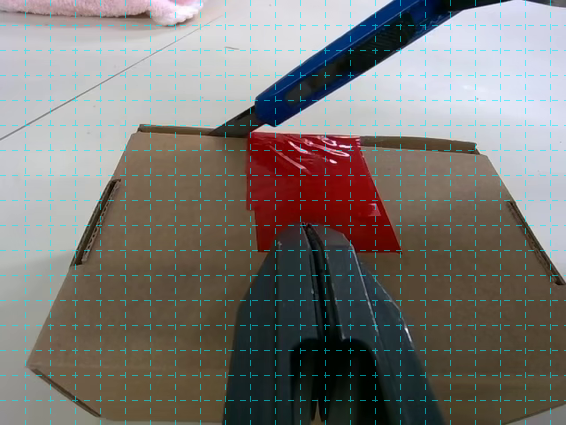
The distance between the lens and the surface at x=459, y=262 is 10.3 cm.
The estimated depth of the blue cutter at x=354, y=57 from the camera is 11.2 cm.
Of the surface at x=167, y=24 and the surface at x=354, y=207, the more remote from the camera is the surface at x=167, y=24.
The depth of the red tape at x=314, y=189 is 12.3 cm.
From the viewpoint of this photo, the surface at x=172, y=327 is 8.5 cm away.
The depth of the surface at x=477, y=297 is 9.6 cm.
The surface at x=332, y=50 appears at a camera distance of 11.4 cm.
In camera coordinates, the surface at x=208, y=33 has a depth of 32.5 cm.
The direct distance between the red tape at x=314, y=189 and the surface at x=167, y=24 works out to 29.7 cm.
